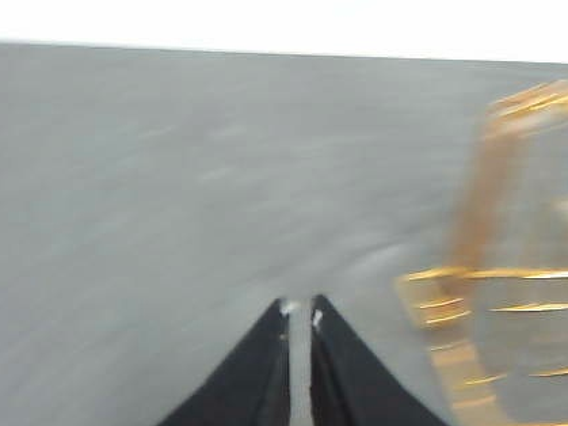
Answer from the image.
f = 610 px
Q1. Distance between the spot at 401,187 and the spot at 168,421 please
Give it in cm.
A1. 47

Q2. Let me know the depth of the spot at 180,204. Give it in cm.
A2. 48

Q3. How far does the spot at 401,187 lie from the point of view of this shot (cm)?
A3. 53

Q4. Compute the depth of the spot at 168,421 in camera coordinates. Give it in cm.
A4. 8

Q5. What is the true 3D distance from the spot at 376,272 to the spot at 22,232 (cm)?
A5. 25

